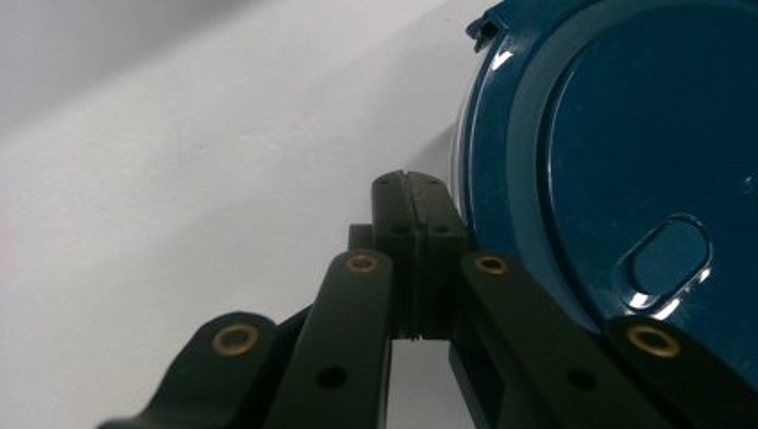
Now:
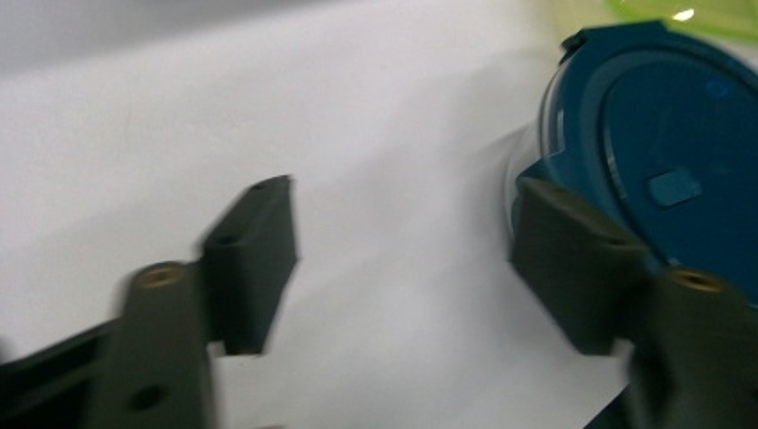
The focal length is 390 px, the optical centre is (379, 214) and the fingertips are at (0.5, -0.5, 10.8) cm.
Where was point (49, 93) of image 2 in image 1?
[91, 127]
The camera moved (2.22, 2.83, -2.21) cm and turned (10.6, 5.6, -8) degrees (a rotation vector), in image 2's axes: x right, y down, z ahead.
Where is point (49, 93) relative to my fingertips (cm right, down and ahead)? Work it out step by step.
Match in image 1: (91, 127)
Lens distortion: small
Without the rotation = (91, 127) rotated by (-10.6, -5.6, 8) degrees = (50, 153)
Parallax in y = 153 - 93 = 60 px
Pixels from centre = 153 - 214 = -61 px
Depth = (focal length · move down - pixels from centre · move ahead) / parallax = (390 · 2.83 - (-61) · (-2.21)) / 60 = (1103.7 - 134.81) / 60 = 968.89 / 60 = 16.1 cm
Right of the camera ≈ -13.8 cm
Down from the camera ≈ -5.1 cm
From the fingertips = (right, down, depth) - fingertips = (-13.8, -5.1, 16.1) - (0.5, -0.5, 10.8) = (-14.3, -4.6, 5.3) cm
Between the fingers? no
